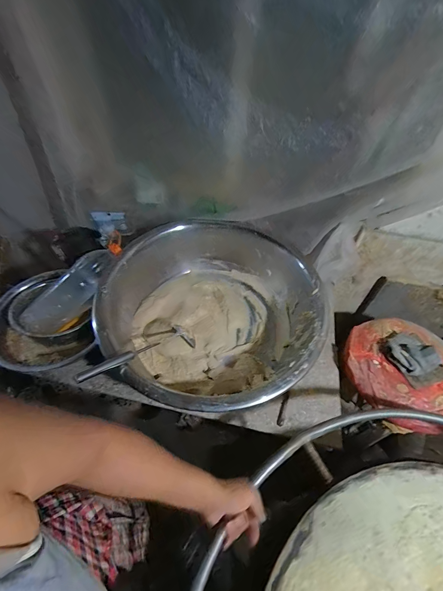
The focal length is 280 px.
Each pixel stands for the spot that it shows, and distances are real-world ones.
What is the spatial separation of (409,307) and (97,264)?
1048mm

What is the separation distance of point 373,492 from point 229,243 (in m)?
0.73

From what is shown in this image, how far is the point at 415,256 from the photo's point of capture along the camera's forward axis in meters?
0.86

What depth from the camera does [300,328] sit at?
77.8 cm

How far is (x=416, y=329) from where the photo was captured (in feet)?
2.72

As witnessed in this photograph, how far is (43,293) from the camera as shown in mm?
787

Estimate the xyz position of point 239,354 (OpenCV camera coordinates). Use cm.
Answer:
(5.2, 17.3, 81.3)

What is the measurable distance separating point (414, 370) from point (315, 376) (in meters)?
0.24

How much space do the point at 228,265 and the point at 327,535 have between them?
0.74m

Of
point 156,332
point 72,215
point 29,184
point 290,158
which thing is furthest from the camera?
point 72,215

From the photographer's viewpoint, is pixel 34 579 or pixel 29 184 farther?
pixel 29 184

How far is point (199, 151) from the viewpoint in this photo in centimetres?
84.8

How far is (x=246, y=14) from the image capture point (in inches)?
21.71

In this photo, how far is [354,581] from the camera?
39.3 centimetres

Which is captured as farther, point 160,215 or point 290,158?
point 160,215

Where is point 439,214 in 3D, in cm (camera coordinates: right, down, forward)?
(59.1, -22.0, 75.2)

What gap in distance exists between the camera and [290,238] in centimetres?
86.9

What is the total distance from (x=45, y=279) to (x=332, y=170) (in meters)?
0.86

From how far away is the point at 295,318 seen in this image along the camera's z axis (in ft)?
2.70

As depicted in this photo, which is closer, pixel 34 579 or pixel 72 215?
pixel 34 579

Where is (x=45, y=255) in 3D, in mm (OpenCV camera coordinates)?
(-842, -189, 1324)

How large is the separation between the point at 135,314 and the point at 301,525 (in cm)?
63.2

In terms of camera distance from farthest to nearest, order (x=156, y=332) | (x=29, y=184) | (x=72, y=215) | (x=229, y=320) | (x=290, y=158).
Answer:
(x=72, y=215) > (x=29, y=184) > (x=229, y=320) > (x=156, y=332) > (x=290, y=158)
